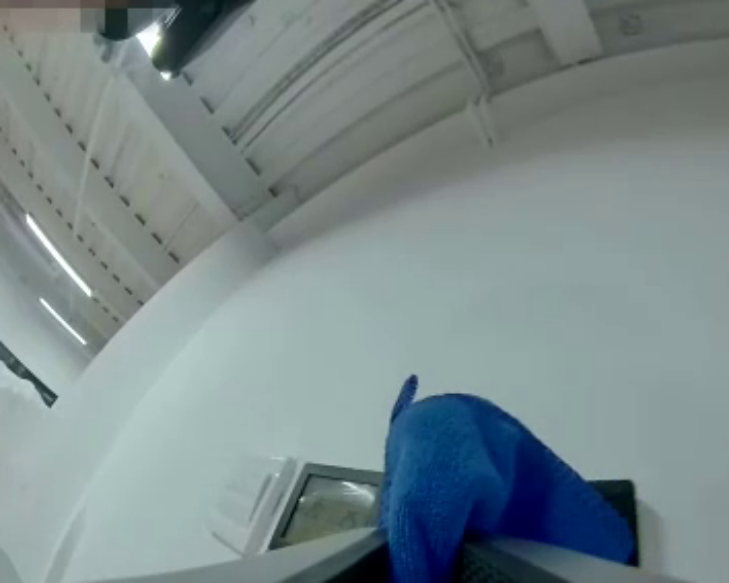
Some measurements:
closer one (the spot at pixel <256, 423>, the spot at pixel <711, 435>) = The spot at pixel <711, 435>.
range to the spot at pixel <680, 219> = 19.0 cm.
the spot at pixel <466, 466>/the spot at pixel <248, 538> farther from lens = The spot at pixel <248, 538>.
